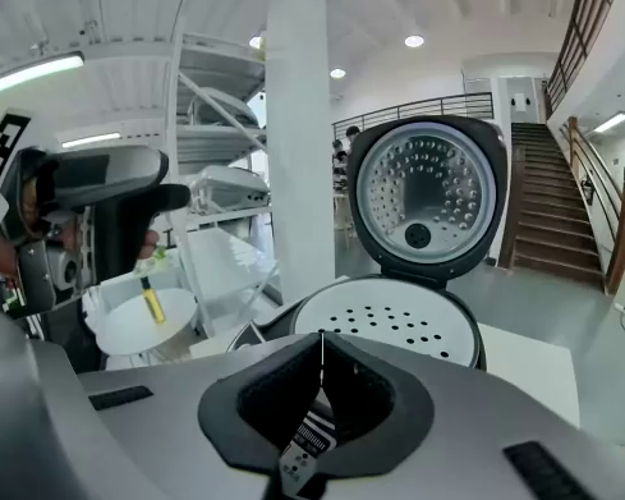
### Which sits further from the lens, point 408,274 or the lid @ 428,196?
I think point 408,274.

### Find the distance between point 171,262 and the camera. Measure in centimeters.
It's roughly 127.3 centimeters from the lens.

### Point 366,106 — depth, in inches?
Approximately 228.8 inches.

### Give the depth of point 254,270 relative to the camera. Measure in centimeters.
I'd say 122.8 centimeters.

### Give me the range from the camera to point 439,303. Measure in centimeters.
Depth: 25.1 centimeters.

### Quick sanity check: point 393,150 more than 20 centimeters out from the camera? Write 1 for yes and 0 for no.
1

